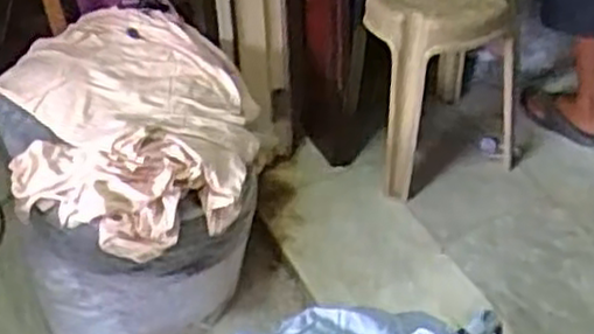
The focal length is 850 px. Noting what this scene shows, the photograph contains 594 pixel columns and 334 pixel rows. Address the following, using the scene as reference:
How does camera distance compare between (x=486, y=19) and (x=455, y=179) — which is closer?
(x=486, y=19)

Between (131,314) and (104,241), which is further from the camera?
(131,314)

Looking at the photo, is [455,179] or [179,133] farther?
[455,179]

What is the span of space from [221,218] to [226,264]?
9.9 cm

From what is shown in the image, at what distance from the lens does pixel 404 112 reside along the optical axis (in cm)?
187.1

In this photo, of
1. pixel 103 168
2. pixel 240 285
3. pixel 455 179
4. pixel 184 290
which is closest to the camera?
pixel 103 168

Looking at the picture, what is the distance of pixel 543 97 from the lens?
6.667ft

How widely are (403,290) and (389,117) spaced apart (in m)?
0.388

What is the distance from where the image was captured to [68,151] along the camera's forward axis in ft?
4.948

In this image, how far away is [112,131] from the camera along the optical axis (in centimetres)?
151.2

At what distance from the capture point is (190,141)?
1506 mm

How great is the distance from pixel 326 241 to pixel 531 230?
443mm

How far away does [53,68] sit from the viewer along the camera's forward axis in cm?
164.4

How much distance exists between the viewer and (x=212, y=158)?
4.941 feet

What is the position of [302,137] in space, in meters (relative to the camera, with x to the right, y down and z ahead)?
(0.014, -0.073, 2.100)

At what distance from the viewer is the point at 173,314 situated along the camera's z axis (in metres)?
1.615

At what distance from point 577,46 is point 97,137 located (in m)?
1.087

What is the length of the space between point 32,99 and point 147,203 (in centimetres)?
32.6

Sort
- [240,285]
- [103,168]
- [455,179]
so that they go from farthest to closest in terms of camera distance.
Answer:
[455,179], [240,285], [103,168]

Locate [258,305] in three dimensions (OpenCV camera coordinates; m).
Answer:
(-0.079, 0.285, 1.762)

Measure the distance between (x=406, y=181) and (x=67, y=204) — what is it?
88.5 centimetres

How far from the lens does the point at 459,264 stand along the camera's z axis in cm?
179.2

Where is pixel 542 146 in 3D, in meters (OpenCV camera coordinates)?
(0.576, -0.048, 1.994)
